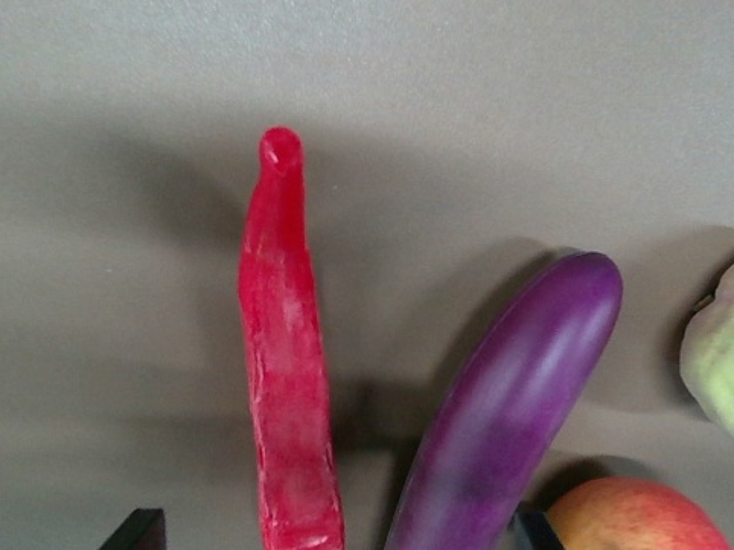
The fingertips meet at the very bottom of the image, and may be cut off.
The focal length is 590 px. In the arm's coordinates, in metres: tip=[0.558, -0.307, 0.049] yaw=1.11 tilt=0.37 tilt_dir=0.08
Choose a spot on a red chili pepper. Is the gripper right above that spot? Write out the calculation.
Red chili pepper: pixel (291, 387)
Spot straight below the gripper: (325, 441)
Offset right in the image ≈ -0.009 m
Offset up in the image ≈ 0.022 m
Image right, in the arm's axes = (cos(yaw), sin(yaw)) = (cos(1.11), sin(1.11)) = (0.445, 0.896)
Image up, in the arm's axes = (-sin(yaw), cos(yaw)) = (-0.896, 0.445)
Move = offset right × image right + offset up × image up = -0.009 × (0.445, 0.896) + 0.022 × (-0.896, 0.445) = (-0.024, 0.002) m
New position = tip + move = (0.558, -0.307) + (-0.024, 0.002) = (0.534, -0.305) m
Distance to move = √((-0.024)² + 0.002²) = 0.024 m
Lined up (within 0.02 m)? 0.024 ≥ 0.02, so no
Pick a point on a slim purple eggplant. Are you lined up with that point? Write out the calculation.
Slim purple eggplant: pixel (497, 462)
Spot straight below the gripper: (325, 441)
Offset right in the image ≈ 0.053 m
Offset up in the image ≈ -0.001 m
Image right, in the arm's axes = (cos(yaw), sin(yaw)) = (cos(1.11), sin(1.11)) = (0.445, 0.896)
Image up, in the arm's axes = (-sin(yaw), cos(yaw)) = (-0.896, 0.445)
Move = offset right × image right + offset up × image up = 0.053 × (0.445, 0.896) + (-0.001) × (-0.896, 0.445) = (0.024, 0.047) m
New position = tip + move = (0.558, -0.307) + (0.024, 0.047) = (0.582, -0.260) m
Distance to move = √(0.024² + 0.047²) = 0.053 m
Lined up (within 0.02 m)? 0.053 ≥ 0.02, so no
